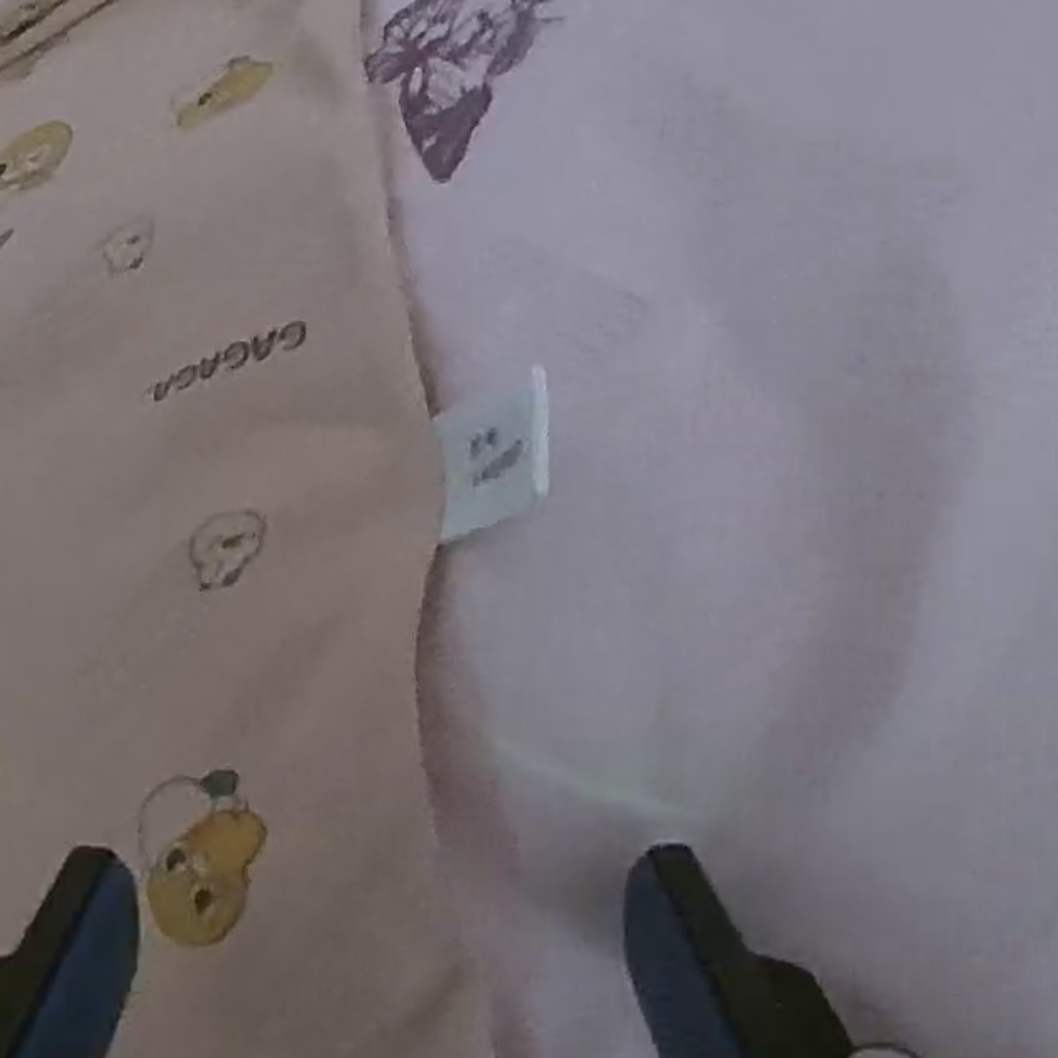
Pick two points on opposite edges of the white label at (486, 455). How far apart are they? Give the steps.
Physical size ≈ 1.5 cm
Endpoints: (442, 458), (550, 452)
Size in the image = sqrt((550 - 442)^2 + (458 - 452)^2) = 108 px
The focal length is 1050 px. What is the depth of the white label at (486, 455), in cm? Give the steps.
Depth = focal length * physical size / size in the image = 1050 * 1.5 / 108 = 14.6 cm
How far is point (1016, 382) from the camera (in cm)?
10.2
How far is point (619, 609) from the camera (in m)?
0.121
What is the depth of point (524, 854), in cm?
11.7
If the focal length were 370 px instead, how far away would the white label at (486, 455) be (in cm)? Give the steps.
Depth = focal length * physical size / size in the image = 370 * 1.5 / 108 = 5.1 cm
